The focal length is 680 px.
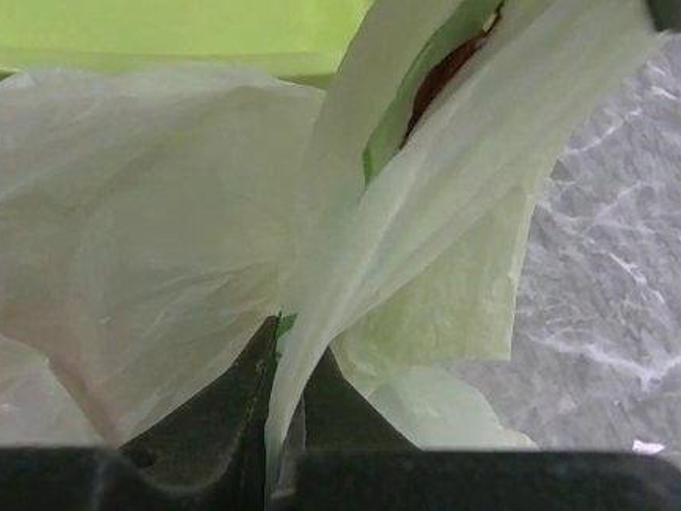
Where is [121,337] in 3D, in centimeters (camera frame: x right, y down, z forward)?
(-4.5, 1.7, 13.9)

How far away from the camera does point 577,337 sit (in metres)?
0.335

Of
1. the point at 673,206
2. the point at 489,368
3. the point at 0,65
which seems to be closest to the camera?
the point at 0,65

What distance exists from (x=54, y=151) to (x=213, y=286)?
43 millimetres

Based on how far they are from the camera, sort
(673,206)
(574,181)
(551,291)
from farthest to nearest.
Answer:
(673,206) > (574,181) > (551,291)

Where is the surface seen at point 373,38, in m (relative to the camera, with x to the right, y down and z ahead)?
(0.005, -0.032, 0.100)

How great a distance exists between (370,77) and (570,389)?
0.262 meters

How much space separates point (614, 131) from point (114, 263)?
1.093ft

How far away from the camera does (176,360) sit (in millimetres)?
141

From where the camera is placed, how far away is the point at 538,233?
0.344 m

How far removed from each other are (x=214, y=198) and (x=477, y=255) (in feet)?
0.184

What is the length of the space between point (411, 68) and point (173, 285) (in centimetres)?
7.4

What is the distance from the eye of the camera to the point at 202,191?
0.145 metres

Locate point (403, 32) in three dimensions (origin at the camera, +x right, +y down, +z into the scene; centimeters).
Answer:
(0.9, -3.1, 9.4)

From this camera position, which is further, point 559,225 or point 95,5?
point 559,225

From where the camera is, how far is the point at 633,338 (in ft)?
1.151

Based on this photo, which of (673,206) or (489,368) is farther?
(673,206)

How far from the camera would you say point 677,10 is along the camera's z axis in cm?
7.8

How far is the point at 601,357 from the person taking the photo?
0.338 m

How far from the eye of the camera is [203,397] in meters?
0.098

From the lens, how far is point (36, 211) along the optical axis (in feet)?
0.449
